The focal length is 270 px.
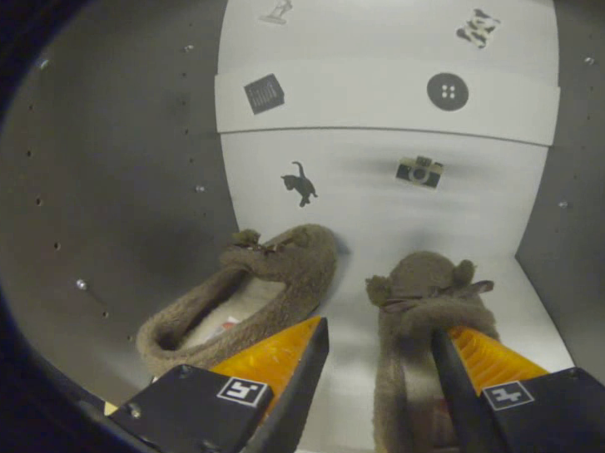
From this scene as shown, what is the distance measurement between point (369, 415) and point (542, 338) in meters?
0.157

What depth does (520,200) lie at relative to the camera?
20.3 centimetres

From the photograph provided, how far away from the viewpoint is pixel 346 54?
188 millimetres

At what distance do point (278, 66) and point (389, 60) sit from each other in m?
0.104

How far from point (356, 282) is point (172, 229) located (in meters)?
0.182

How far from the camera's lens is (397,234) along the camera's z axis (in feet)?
0.864

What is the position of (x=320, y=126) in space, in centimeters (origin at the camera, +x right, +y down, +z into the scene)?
(1.2, -10.4, 23.0)

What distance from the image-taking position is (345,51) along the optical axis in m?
0.187

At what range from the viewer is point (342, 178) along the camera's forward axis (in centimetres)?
25.0

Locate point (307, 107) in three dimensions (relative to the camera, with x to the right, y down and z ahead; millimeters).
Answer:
(-2, -123, 224)

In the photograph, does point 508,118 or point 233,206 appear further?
point 233,206

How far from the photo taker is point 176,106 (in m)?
0.196

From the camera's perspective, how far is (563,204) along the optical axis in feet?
0.493

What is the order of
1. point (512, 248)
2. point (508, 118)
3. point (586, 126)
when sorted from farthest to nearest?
1. point (512, 248)
2. point (508, 118)
3. point (586, 126)

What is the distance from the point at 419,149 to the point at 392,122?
0.124ft

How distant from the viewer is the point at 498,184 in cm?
20.3

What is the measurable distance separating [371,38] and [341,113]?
0.288ft

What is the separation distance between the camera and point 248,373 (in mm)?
90

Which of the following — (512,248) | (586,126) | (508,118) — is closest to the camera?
(586,126)

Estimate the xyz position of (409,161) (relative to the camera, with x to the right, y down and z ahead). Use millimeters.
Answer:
(94, -68, 222)

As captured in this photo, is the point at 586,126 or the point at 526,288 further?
the point at 526,288

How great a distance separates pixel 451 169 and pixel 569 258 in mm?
150

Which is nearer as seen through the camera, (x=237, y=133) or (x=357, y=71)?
(x=357, y=71)
